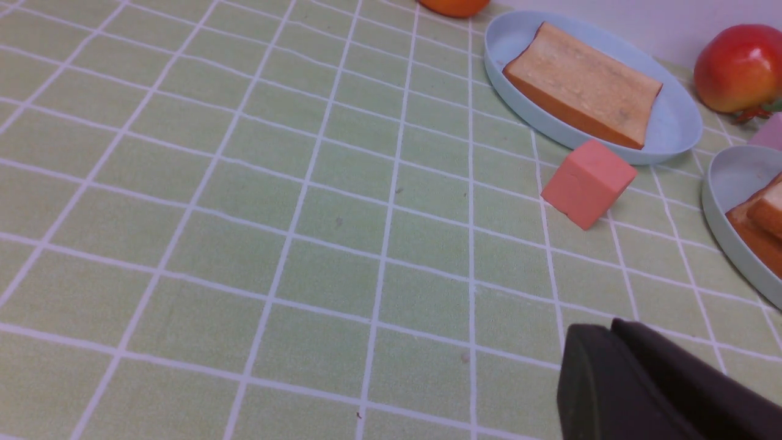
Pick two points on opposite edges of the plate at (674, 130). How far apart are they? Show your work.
Real span: about 17.8 cm
Opposite edges: (485, 38), (695, 143)
Apparent span = sqrt((695 - 485)^2 + (143 - 38)^2) = 235 px
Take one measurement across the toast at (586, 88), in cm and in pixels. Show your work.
Real span: about 10.8 cm
Opposite edges: (520, 54), (648, 121)
Apparent span = sqrt((648 - 520)^2 + (121 - 54)^2) = 144 px
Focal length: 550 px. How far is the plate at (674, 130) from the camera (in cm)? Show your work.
Depth = focal length * real span / apparent span = 550 * 17.8 / 235 = 41.7 cm
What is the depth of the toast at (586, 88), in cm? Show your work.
Depth = focal length * real span / apparent span = 550 * 10.8 / 144 = 41.2 cm
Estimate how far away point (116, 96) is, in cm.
29.5
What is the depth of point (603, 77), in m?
0.440
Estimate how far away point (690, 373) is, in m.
0.096
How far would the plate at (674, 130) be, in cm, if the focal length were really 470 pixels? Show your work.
Depth = focal length * real span / apparent span = 470 * 17.8 / 235 = 35.6 cm
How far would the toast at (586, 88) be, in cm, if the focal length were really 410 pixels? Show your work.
Depth = focal length * real span / apparent span = 410 * 10.8 / 144 = 30.8 cm
